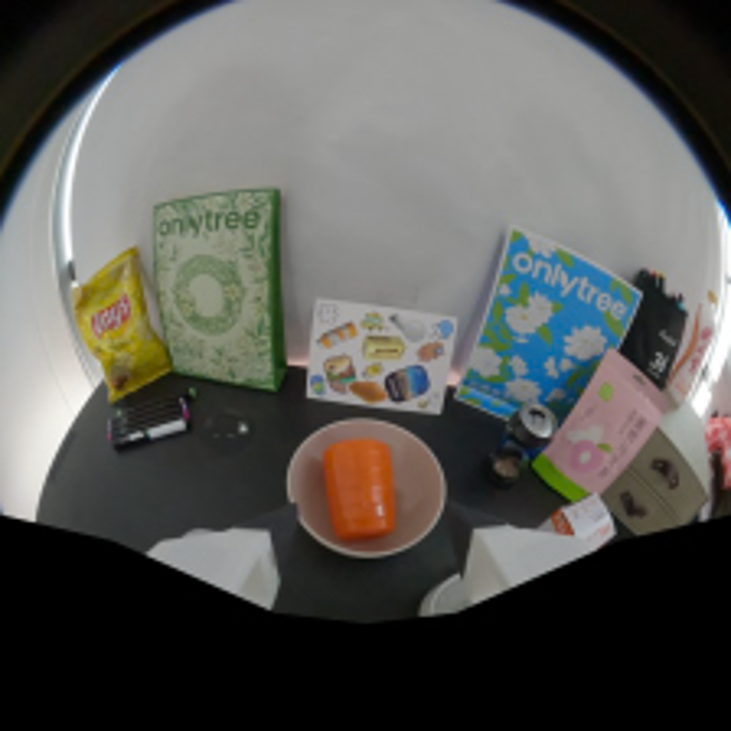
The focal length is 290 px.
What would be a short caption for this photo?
Assorted packages around a bowl on a dark table
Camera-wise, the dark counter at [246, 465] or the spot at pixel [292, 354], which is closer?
That's the dark counter at [246, 465].
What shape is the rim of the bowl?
Round
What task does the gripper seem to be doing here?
Picking or placing tabletop items
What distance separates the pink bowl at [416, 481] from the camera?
28.9 cm.
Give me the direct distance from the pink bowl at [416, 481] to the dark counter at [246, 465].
~20.8 cm
